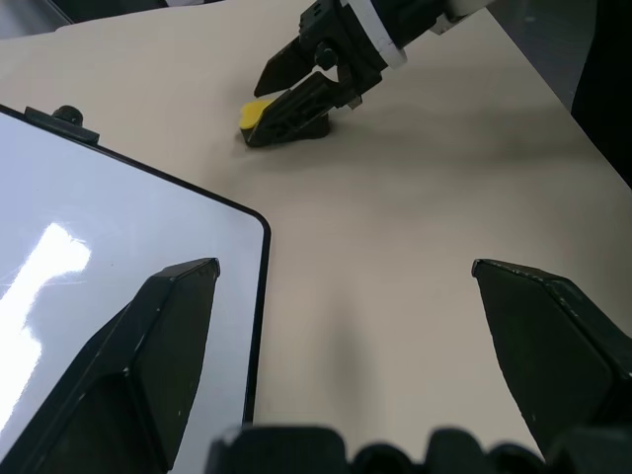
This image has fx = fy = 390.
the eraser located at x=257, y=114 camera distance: 301 mm
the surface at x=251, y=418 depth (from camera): 175 mm
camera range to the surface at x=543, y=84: 326 mm
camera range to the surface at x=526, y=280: 80 mm
